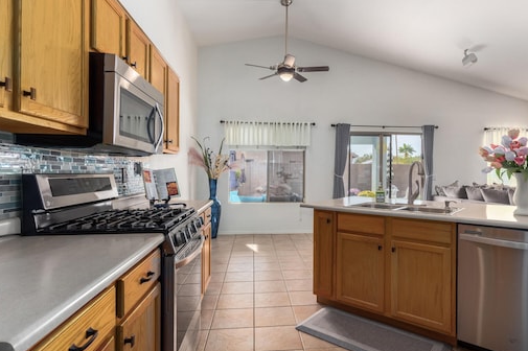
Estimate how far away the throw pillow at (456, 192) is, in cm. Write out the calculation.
Endpoints: (443, 191), (466, 191)
Actual span ≈ 34.1 cm
Span in the image = 466 - 443 = 23 px
Focal length ≈ 310 px
Distance from the camera = focal length × actual span / span in the image = 310 × 34.1 / 23 = 459.6 cm
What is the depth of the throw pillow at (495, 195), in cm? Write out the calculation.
Endpoints: (481, 193), (509, 196)
Actual span ≈ 36.0 cm
Span in the image = √((509 - 481)² + (196 - 193)²) = 28 px
Distance from the camera = focal length × actual span / span in the image = 310 × 36.0 / 28 = 398.6 cm
